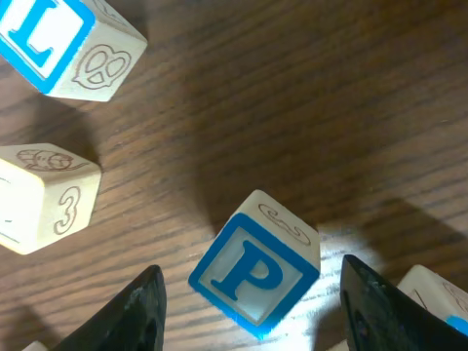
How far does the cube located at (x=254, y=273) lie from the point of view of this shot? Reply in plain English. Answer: Looks like 0.090 metres.
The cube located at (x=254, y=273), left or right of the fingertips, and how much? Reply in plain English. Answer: Best guess: 0.003 metres to the right.
